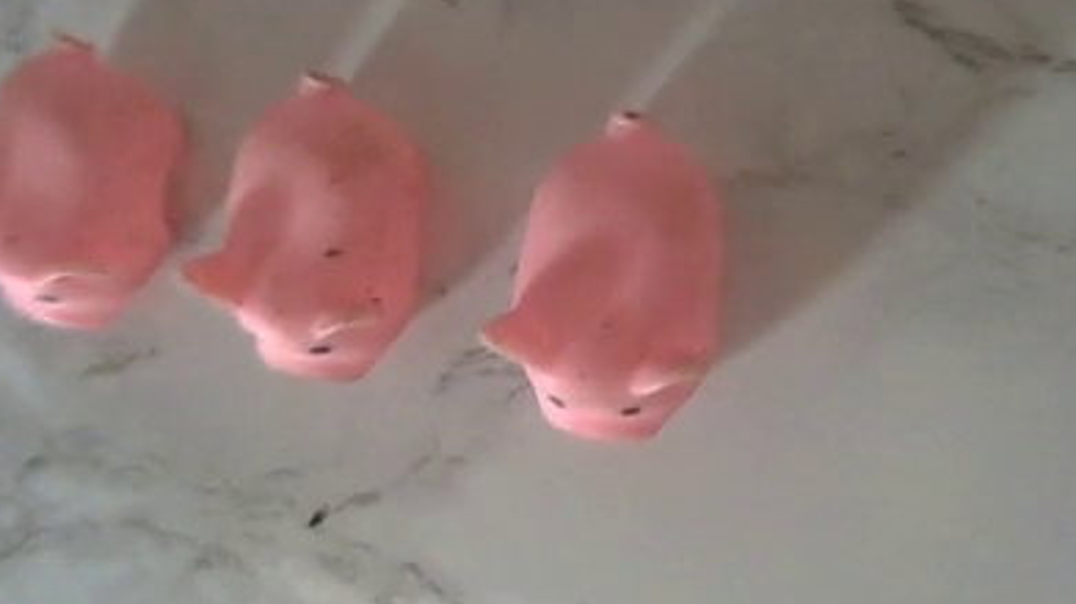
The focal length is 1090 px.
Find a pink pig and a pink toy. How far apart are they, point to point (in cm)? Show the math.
Pink pig: at (613, 321), depth ≈ 15.4 cm
Pink toy: at (326, 241), depth ≈ 16.3 cm
Gap in the image plane ≈ 4.4 cm
Depth gap = 16.3 - 15.4 = 0.9 cm
Total distance = √(gap in the image plane² + depth gap²) = √(4.4² + 0.9²) = 4.5 cm
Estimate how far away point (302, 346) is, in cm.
16.8
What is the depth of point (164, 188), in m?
0.19
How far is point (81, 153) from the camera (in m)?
0.17
